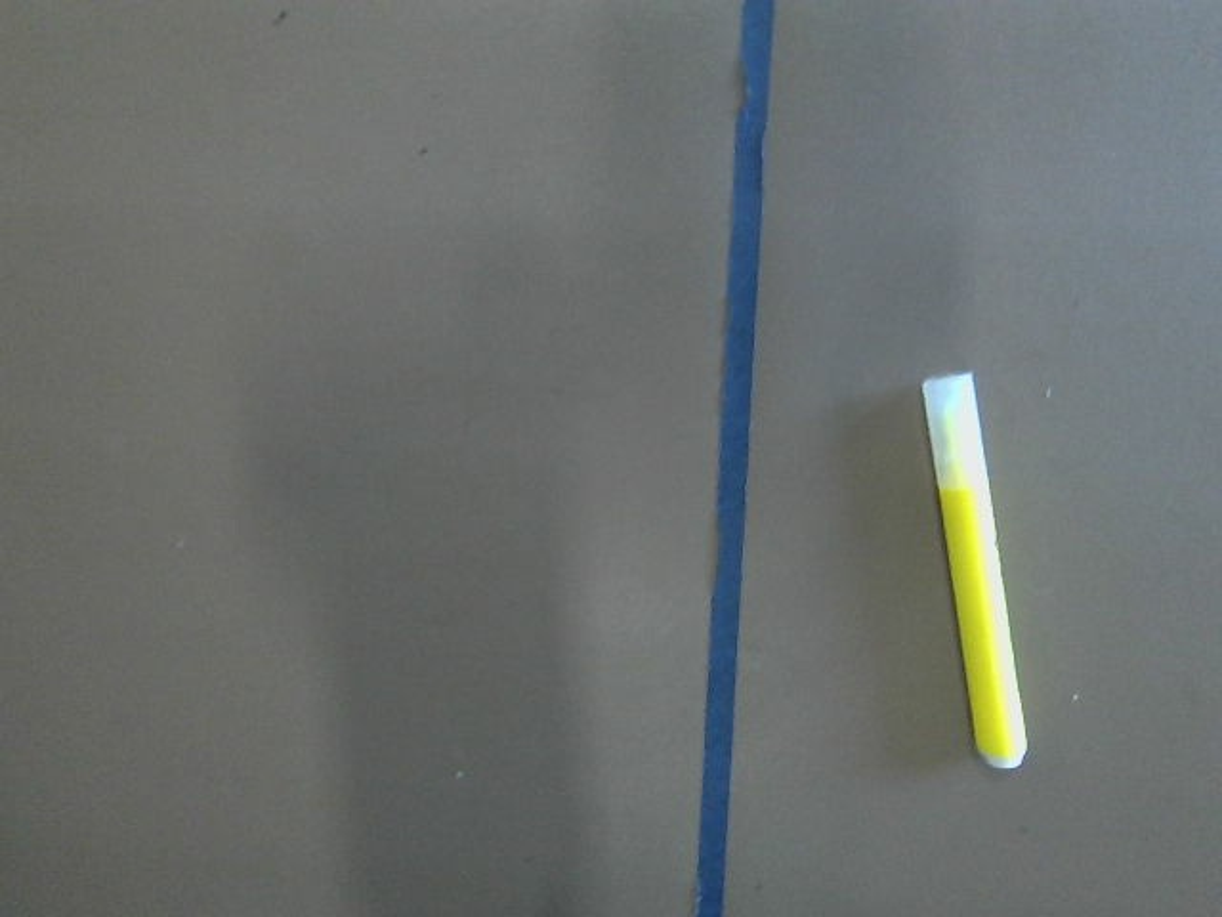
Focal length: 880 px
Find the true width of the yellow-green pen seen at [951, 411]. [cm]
1.5 centimeters.
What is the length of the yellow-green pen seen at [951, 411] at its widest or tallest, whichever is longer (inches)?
5.3 inches.
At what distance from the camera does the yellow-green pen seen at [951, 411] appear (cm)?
29.1 centimeters.
